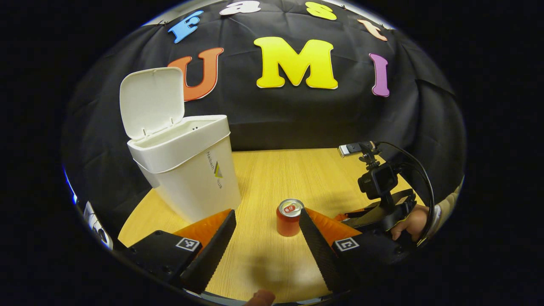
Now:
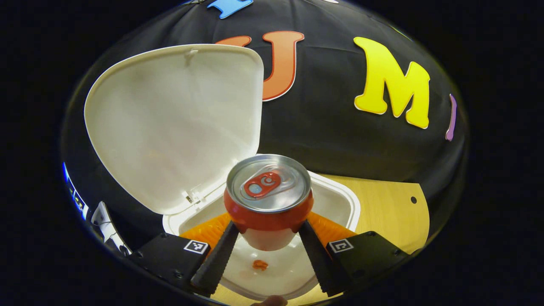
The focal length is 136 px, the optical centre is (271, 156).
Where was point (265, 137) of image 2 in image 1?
hidden
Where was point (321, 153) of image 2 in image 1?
[246, 128]
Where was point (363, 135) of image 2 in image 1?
[273, 105]
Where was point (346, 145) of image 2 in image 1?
[262, 117]
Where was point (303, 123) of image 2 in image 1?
[226, 107]
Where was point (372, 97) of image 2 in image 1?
[269, 76]
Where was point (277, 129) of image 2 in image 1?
hidden
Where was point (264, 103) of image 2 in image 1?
[199, 99]
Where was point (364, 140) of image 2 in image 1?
[275, 110]
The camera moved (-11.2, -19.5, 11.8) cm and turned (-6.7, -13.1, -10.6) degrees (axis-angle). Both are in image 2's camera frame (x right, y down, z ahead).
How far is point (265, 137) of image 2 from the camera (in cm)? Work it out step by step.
In image 1: hidden, so can't triangulate
Depth: about 43.5 cm
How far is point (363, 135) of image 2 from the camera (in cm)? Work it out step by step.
In image 1: (273, 105)
Lens distortion: too large to triangulate
Depth: about 33.7 cm
